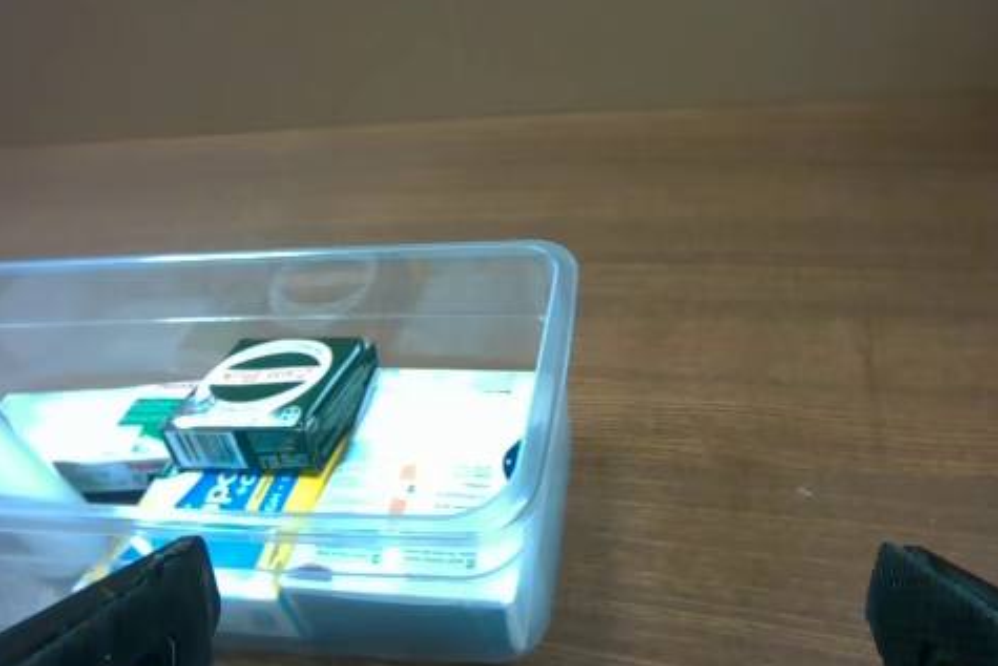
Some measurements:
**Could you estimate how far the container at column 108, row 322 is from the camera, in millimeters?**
It's 321 mm away.

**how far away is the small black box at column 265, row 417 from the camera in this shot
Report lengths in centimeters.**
It's roughly 26.2 cm from the lens.

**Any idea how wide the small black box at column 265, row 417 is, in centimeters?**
It's about 7.0 cm across.

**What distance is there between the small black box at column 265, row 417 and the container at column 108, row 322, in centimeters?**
Estimated: 12.2 cm.

